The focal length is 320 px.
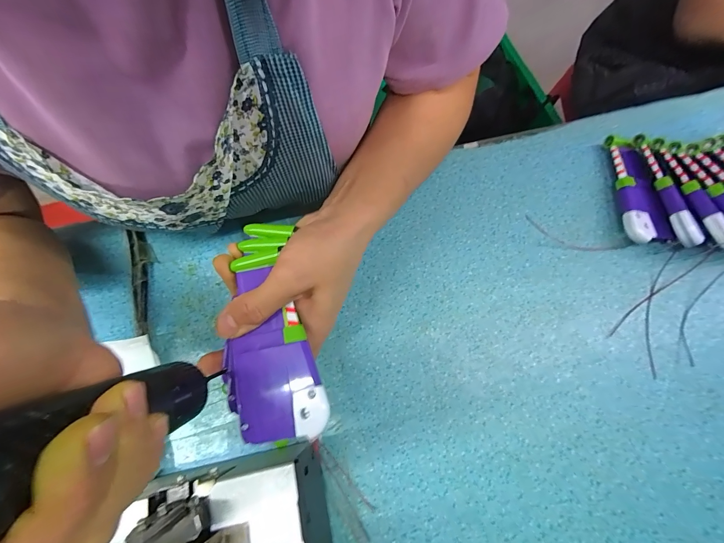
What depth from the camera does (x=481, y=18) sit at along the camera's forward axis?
22.8 centimetres

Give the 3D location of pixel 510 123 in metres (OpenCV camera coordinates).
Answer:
(0.320, -0.318, 0.688)

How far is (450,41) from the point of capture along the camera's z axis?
236 mm

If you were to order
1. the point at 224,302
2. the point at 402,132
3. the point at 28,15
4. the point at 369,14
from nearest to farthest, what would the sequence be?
the point at 28,15 < the point at 369,14 < the point at 402,132 < the point at 224,302

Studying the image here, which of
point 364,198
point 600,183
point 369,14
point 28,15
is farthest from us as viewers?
point 600,183

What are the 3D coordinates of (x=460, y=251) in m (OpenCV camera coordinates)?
(0.095, -0.019, 0.310)

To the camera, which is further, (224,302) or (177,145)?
(224,302)

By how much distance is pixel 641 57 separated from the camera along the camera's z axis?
538 mm

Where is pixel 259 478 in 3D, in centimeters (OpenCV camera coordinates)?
(-5.8, 11.8, 18.2)

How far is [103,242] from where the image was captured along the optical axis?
324mm

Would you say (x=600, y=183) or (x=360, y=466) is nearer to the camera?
(x=360, y=466)

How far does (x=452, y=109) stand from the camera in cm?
29.7

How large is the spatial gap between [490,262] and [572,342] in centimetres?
9.8

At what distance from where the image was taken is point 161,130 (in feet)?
0.611

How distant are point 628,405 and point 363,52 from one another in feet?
1.116

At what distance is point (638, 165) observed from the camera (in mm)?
317

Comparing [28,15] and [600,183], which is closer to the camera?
[28,15]

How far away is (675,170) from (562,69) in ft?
6.359

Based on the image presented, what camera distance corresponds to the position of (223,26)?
15.7 centimetres

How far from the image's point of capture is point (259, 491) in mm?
180

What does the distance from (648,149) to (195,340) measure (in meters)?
0.467

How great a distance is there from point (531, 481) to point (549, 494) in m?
0.015

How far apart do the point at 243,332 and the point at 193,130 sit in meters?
0.125
